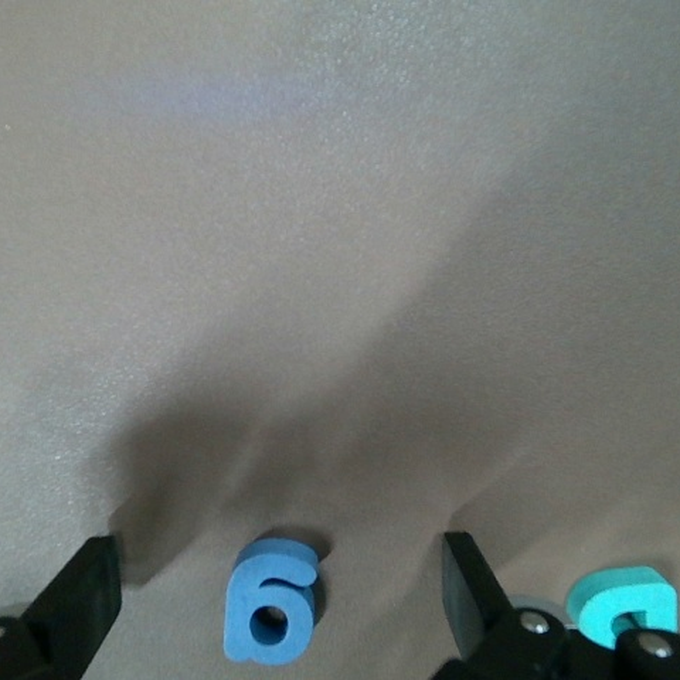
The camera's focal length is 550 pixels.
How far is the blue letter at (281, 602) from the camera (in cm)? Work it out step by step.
Actual size ≈ 2.4 cm
Opposite edges: (225, 597), (315, 605)
Apparent size = √((315 − 225)² + (605 − 597)²) = 90 px
Distance from the camera = focal length × actual size / apparent size = 550 × 2.4 / 90 = 14.7 cm
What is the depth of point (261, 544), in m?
0.146
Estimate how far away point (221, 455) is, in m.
0.145
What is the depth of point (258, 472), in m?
0.145
